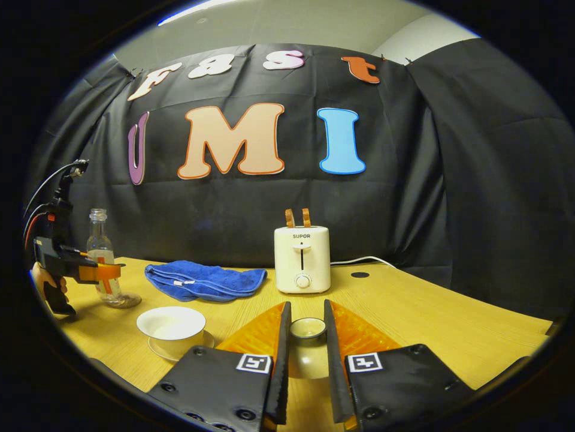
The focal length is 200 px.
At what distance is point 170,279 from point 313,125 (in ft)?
2.543

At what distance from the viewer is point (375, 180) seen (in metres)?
0.670

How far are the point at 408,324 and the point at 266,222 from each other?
1.850ft

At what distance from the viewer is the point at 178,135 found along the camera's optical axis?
0.631m

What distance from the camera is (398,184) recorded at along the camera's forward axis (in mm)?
658

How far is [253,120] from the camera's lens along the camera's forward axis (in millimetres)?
664

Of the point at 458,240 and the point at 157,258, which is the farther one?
the point at 157,258

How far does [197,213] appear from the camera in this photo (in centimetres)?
67.1

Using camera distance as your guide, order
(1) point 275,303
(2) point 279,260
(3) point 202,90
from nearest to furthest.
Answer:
(1) point 275,303 → (2) point 279,260 → (3) point 202,90

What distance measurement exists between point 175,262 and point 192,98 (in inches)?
30.28

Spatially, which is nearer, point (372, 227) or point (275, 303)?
point (275, 303)

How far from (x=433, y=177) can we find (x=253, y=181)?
716 millimetres

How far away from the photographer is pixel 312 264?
1.433ft

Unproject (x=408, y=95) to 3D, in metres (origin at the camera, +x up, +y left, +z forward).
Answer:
(0.707, -0.582, 0.656)

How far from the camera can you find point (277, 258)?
0.469m

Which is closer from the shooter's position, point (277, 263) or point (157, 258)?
point (277, 263)

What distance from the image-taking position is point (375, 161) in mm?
674

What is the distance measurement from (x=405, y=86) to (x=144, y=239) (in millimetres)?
1522

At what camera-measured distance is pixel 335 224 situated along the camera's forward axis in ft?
2.242

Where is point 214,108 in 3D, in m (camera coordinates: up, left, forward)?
(0.497, 0.313, 0.643)

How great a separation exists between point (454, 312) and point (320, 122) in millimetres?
810

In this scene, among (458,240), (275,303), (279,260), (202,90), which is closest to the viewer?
(275,303)

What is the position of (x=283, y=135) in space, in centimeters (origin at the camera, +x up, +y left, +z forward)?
(34.3, 2.1, 67.7)
